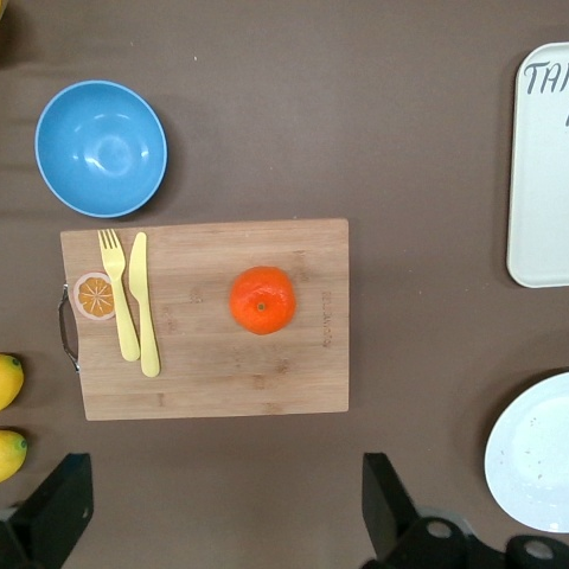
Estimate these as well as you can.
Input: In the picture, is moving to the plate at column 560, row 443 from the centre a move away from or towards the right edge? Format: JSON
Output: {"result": "towards"}
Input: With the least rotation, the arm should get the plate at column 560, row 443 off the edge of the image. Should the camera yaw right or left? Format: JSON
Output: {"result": "left"}
